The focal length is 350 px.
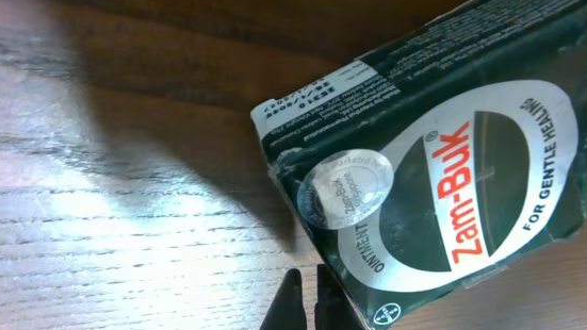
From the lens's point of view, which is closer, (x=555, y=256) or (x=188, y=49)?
(x=188, y=49)

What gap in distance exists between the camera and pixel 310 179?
2.38 inches

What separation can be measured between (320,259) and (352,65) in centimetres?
6.3

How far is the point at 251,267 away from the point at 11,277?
0.195 feet

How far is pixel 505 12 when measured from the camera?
0.218 ft

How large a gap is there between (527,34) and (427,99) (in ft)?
0.071

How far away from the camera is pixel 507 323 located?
6.91 inches

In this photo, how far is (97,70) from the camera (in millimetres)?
64

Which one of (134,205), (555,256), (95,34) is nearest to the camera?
(95,34)

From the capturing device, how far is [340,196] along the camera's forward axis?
6.3 centimetres

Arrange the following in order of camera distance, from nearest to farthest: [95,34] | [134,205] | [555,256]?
[95,34], [134,205], [555,256]

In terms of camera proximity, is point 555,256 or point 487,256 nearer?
point 487,256

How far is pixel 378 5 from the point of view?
2.77 inches

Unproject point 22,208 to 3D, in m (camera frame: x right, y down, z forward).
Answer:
(-0.058, 0.009, 0.075)

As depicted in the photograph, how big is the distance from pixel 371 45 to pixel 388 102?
0.069 feet

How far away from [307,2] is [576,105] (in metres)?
0.057

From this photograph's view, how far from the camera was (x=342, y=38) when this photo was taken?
7.2 centimetres

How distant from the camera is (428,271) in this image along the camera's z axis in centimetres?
7.9

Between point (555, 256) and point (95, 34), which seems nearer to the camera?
point (95, 34)

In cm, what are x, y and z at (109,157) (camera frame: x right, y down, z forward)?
(-3.9, -0.2, 7.3)

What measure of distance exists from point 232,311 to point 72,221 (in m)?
0.057

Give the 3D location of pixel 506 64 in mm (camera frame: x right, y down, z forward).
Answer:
(37, -18, 60)

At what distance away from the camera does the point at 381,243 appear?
71 millimetres
